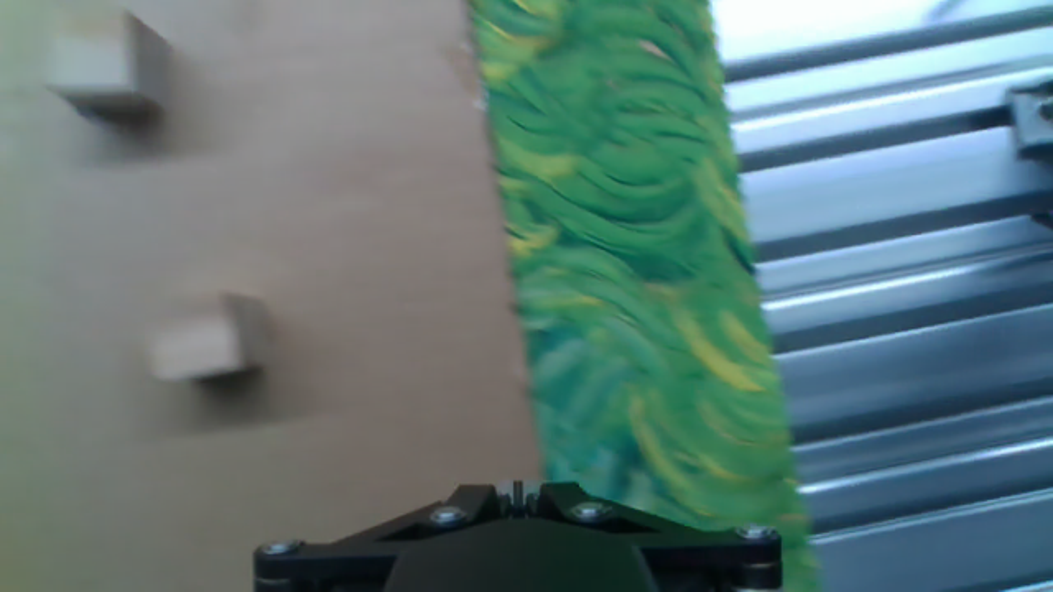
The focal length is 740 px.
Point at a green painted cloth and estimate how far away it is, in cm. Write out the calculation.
Location: (660, 405)
Opposite edges: (521, 318), (752, 274)
Apparent size = √((752 − 521)² + (318 − 274)²) = 235 px
Real size ≈ 10.1 cm
Distance = focal length × real size ÷ apparent size = 740 × 10.1 ÷ 235 = 31.8 cm
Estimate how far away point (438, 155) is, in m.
0.312
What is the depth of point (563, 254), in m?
0.317
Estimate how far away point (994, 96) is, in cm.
32.5
